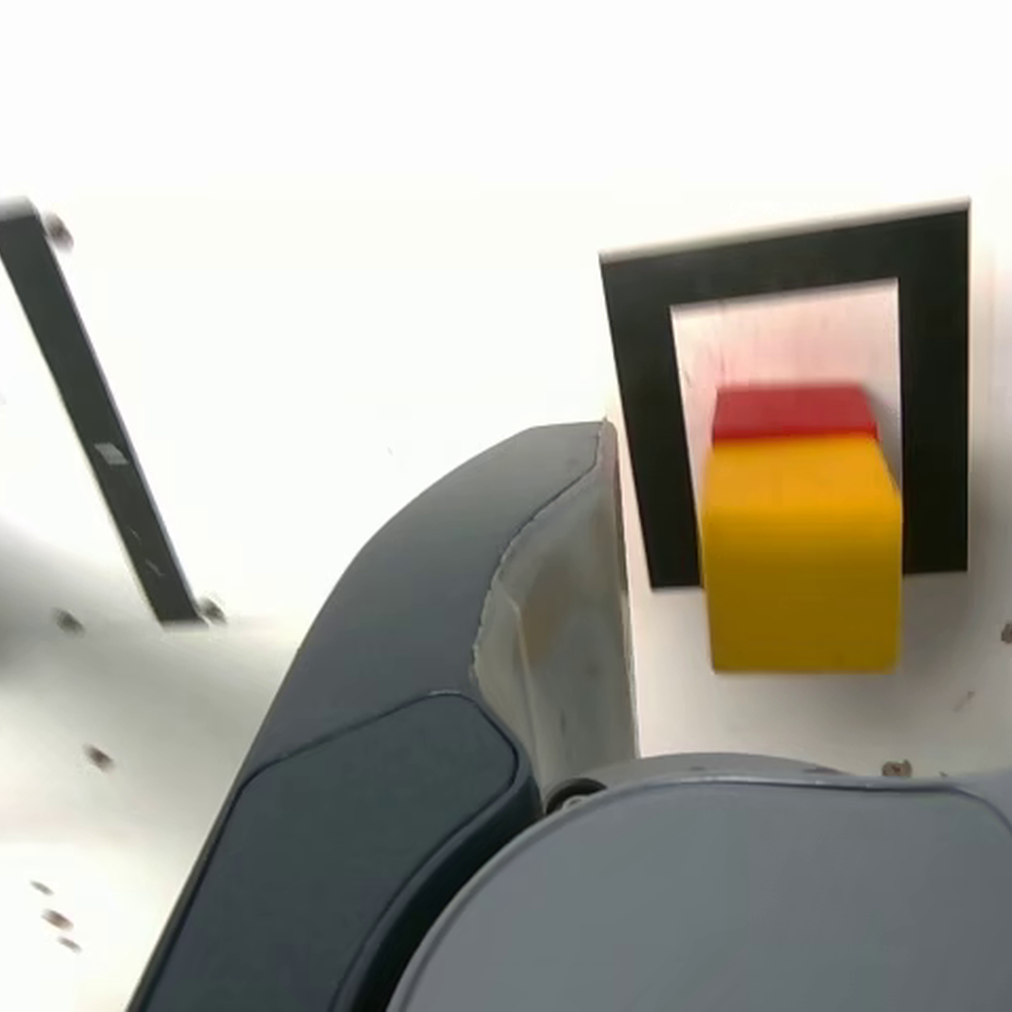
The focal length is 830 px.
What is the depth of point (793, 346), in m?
0.23
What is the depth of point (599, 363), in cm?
24.2
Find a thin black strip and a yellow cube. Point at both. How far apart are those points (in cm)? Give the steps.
Thin black strip: pixel (11, 222), depth ≈ 25.4 cm
Yellow cube: pixel (804, 517), depth ≈ 17.6 cm
Offset across the image ≈ 24.6 cm
Depth offset = 25.4 - 17.6 = 7.8 cm
Distance = √(offset across the image² + depth offset²) = √(24.6² + 7.8²) = 25.8 cm
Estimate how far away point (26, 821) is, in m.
0.37
